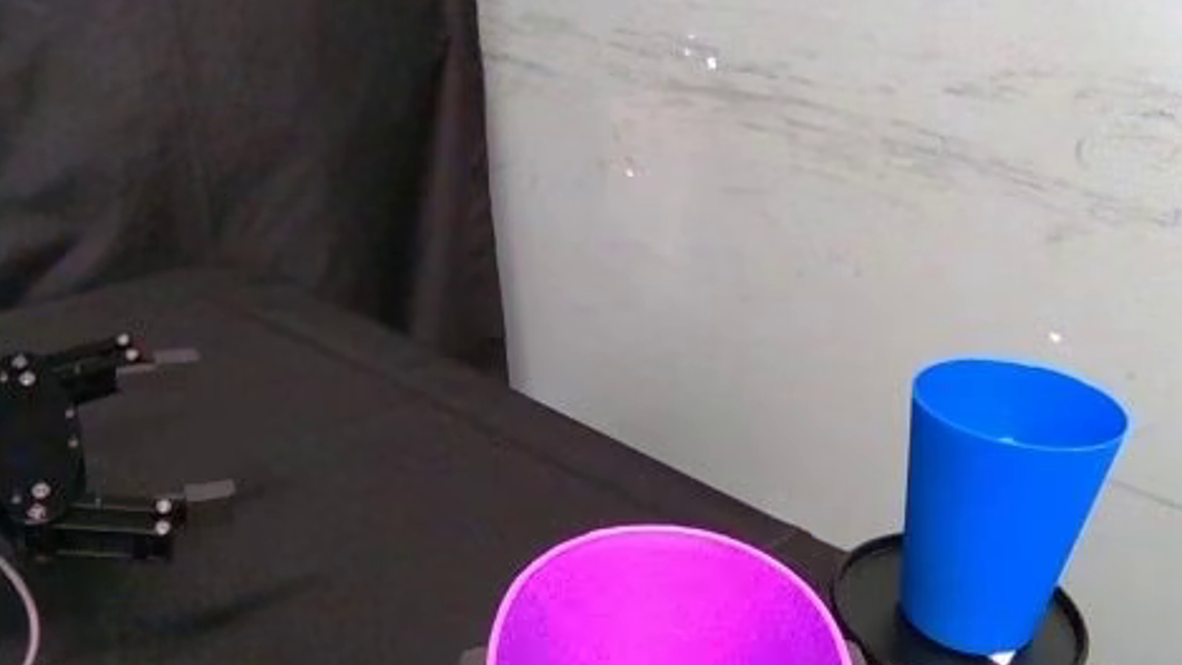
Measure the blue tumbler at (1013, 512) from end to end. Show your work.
Actual size ≈ 9.3 cm
Edge pixels: (1005, 650), (1022, 366)
Size in pixels = √((1022 − 1005)² + (650 − 366)²) = 285 px
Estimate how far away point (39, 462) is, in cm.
37.3
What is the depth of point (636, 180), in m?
0.924
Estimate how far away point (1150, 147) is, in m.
0.607
